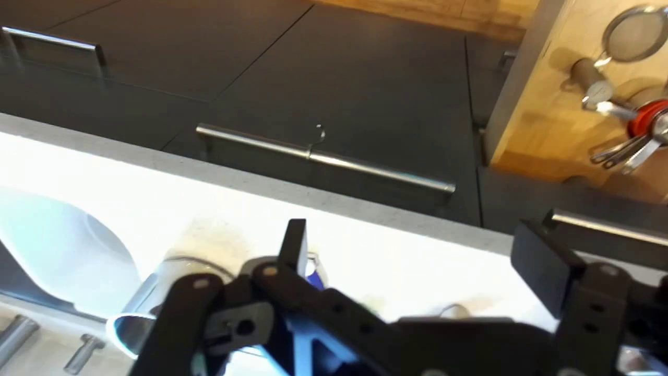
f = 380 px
**How far away does the point at (646, 207) sit from the point where this was shot in inches? Just the number.**
21.3

**Looking at this photo, what's the depth of the point at (527, 245) in inches? Just the number.**
5.8

**Report the point-to-point distance between the point at (527, 245) and the point at (646, 207). (Unit: inches) Just the number.**
21.2

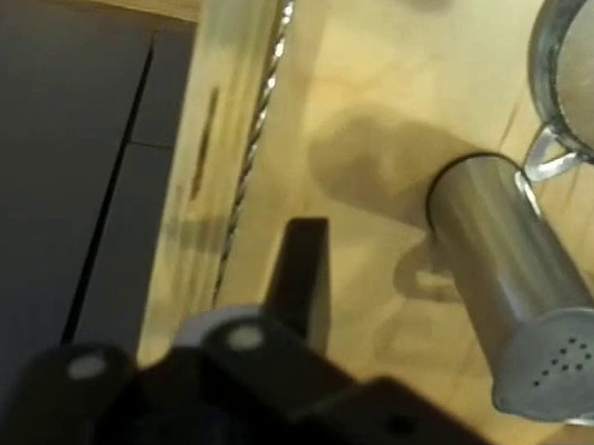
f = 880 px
**How far away does the point at (207, 413) sit from the point where this was shot in inches? Just the number.**
4.6

**Looking at this photo, what's the depth of the point at (526, 377) in inches? Just the number.**
7.8

**Report the point-to-point distance between the point at (555, 138) and the point at (187, 236). (Unit: inches) Just the number.**
5.3

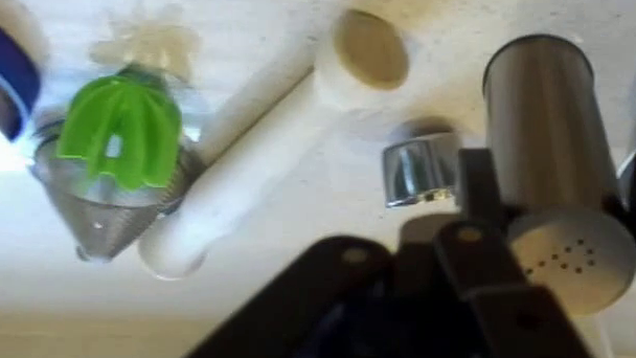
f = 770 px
**How far away does the point at (177, 60) sit from the point where this was shot in inches? Just the number.**
15.9

**Looking at this photo, what's the depth of the point at (211, 122) in inches? Just the number.**
17.8

**Report the point-to-point distance between the point at (25, 63) and the point at (177, 60). (Unit: inches) Just the number.**
3.0

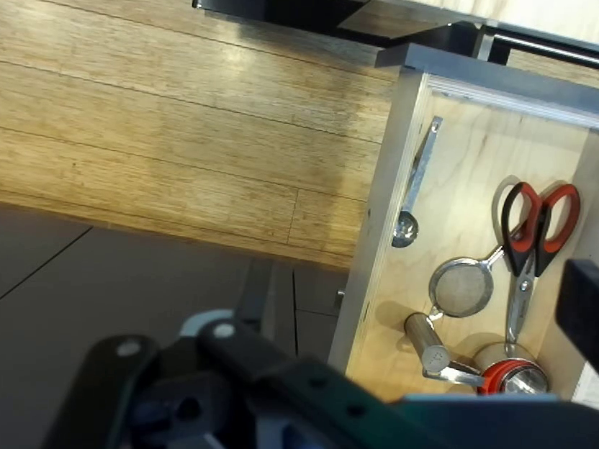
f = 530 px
**How far away does the point at (361, 263) sit from the point where this was shot in inches? Just the number.**
23.1

**Looking at this photo, what's the depth of the point at (111, 91) in inches? Just the number.**
45.5

**Report the point-to-point distance between the point at (121, 304) and the point at (475, 324). (Unit: inches) Just the number.**
20.3

